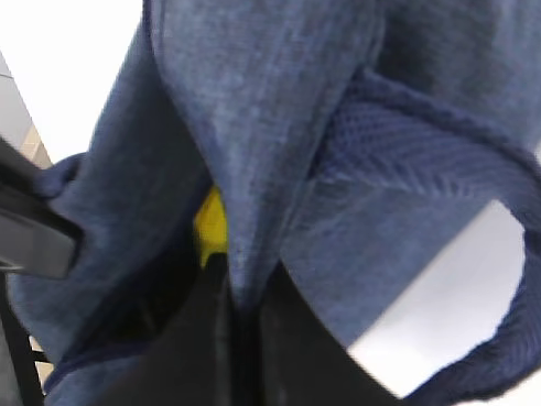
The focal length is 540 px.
<question>Which has the larger distance to the camera, pixel 457,332 or pixel 171,330?</question>
<answer>pixel 457,332</answer>
<question>How far does the camera sit from pixel 278,318?</question>
<answer>9.0 cm</answer>
<question>How far back from the lens is pixel 506,239?</question>
<answer>25.6 cm</answer>
<question>At what distance from the camera does pixel 223,311 appear?</question>
<answer>9.2 cm</answer>
<question>What's the depth of pixel 489,237 in this frame?</question>
<answer>25.9 cm</answer>
<question>Tell me if pixel 15,7 is beyond 40 cm from the camera.</question>
<answer>yes</answer>
